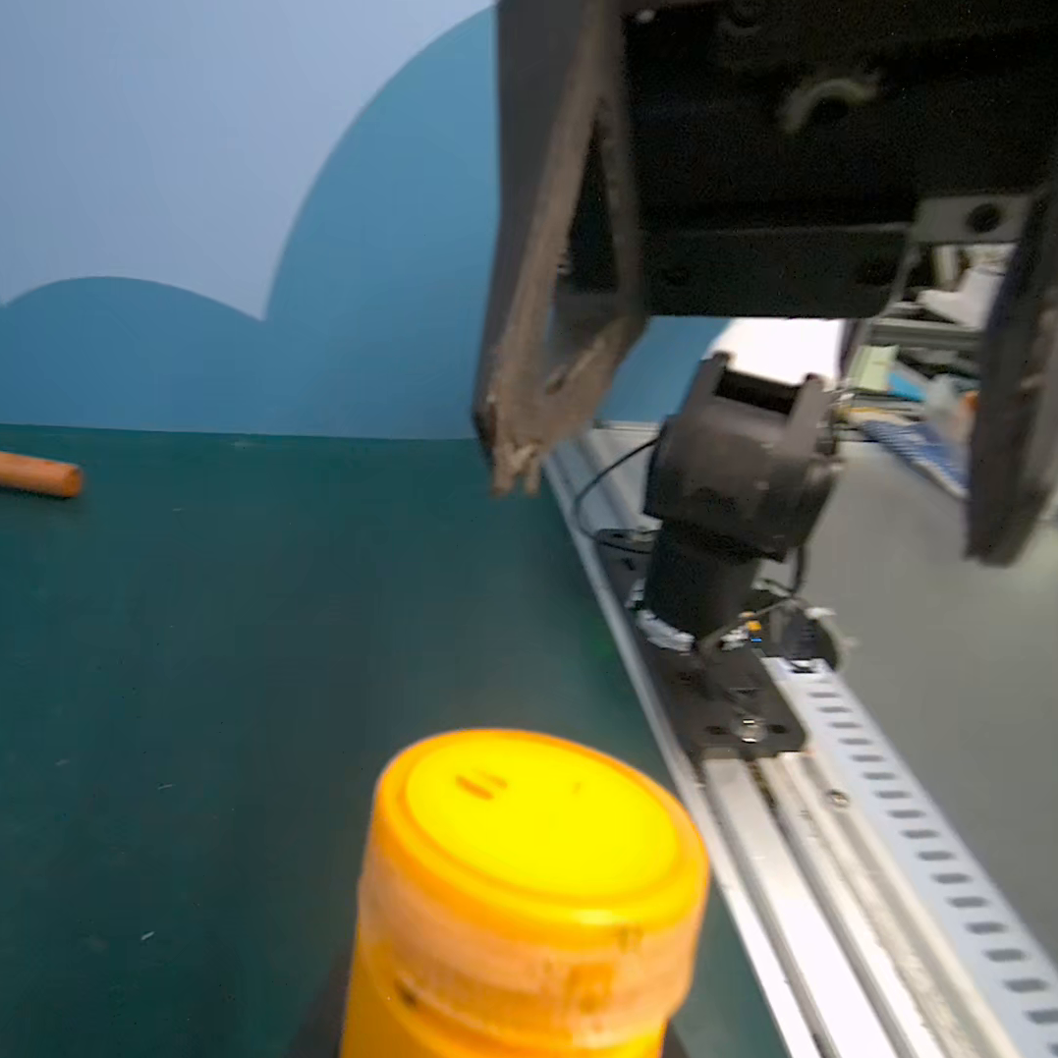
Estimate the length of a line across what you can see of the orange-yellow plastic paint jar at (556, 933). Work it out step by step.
Physical size ~ 3.2 cm
Endpoints: (359, 913), (695, 948)
Size in the image = sqrt((695 - 359)**2 + (948 - 913)**2) = 338 px
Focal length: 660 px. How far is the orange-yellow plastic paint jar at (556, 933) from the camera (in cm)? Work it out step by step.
Depth = focal length * physical size / size in the image = 660 * 3.2 / 338 = 6.2 cm
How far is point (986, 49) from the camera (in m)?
0.111
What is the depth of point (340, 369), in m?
0.572
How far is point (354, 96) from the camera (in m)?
0.472
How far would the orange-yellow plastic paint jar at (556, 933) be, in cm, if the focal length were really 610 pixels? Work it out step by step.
Depth = focal length * physical size / size in the image = 610 * 3.2 / 338 = 5.8 cm
